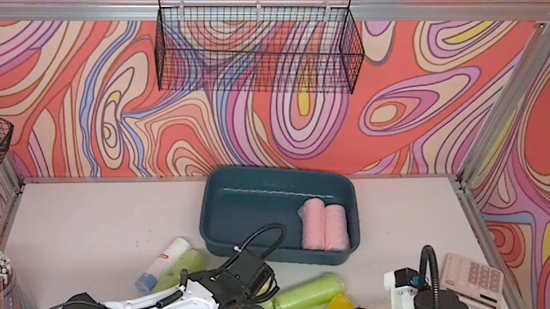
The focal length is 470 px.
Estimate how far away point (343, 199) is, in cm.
113.4
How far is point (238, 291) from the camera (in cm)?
73.0
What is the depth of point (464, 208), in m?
1.19
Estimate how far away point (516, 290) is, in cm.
106.9
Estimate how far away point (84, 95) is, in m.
1.07
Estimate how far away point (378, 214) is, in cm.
117.7
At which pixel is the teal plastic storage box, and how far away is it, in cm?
(231, 196), 118.2 cm
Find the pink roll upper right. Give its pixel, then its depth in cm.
(312, 213), 109.6 cm
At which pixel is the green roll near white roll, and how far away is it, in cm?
(189, 260), 100.0 cm
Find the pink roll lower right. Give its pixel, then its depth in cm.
(336, 235), 106.6 cm
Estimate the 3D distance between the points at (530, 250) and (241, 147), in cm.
68.7
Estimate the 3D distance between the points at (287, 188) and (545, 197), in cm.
54.3
